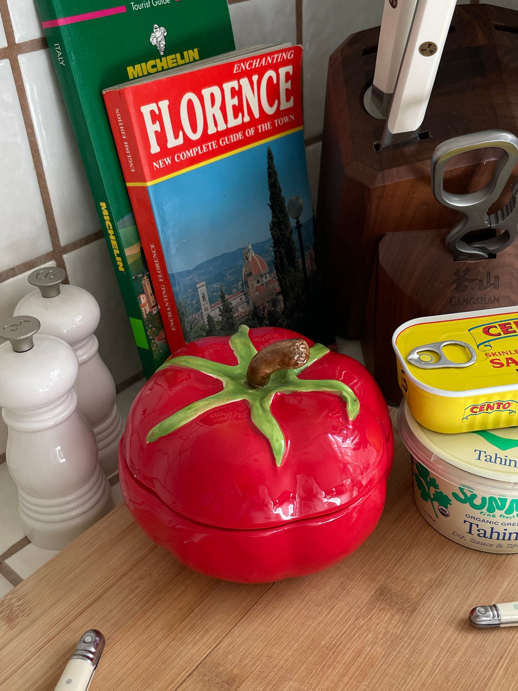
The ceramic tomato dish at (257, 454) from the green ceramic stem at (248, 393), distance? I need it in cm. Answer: 4.0 centimeters
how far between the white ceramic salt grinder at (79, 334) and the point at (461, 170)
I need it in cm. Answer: 26.8 centimeters
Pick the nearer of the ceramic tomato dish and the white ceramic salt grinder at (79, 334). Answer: the ceramic tomato dish
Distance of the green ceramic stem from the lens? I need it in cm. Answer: 51.8 centimeters
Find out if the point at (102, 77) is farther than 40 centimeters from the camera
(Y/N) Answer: Y
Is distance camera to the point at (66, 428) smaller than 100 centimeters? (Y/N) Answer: Y
